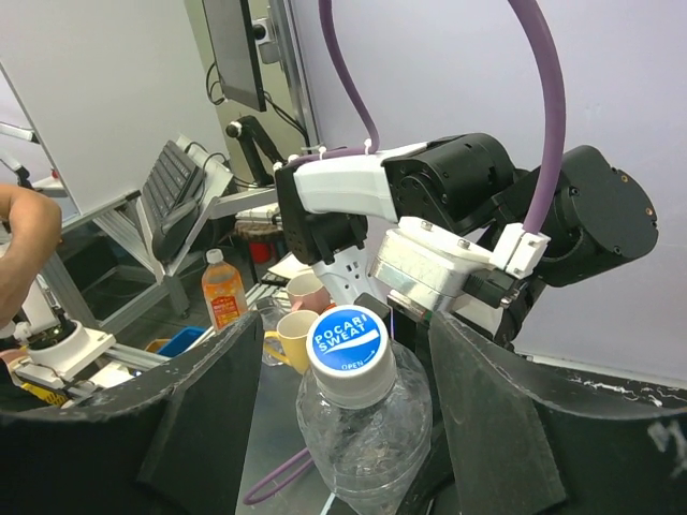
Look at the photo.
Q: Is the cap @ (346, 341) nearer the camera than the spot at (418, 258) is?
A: Yes
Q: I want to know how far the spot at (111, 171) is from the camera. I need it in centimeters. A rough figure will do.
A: Roughly 209 cm
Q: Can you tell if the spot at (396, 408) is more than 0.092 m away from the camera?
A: Yes
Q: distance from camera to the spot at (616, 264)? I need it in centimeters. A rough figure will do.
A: Roughly 21 cm
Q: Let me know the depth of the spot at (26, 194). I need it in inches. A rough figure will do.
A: Roughly 34 in
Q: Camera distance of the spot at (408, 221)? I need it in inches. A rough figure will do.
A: Roughly 8 in
